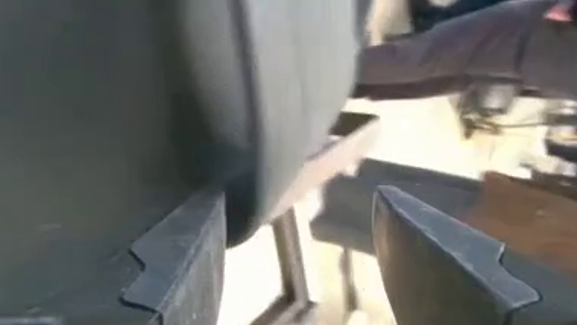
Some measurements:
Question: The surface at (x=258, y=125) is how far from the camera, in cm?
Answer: 11.6 cm

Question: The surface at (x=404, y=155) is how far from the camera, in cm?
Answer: 240.0 cm

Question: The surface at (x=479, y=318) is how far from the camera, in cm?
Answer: 7.1 cm

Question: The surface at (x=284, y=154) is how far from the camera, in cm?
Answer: 12.4 cm

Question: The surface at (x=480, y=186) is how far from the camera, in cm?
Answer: 146.2 cm

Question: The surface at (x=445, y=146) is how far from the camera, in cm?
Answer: 273.8 cm

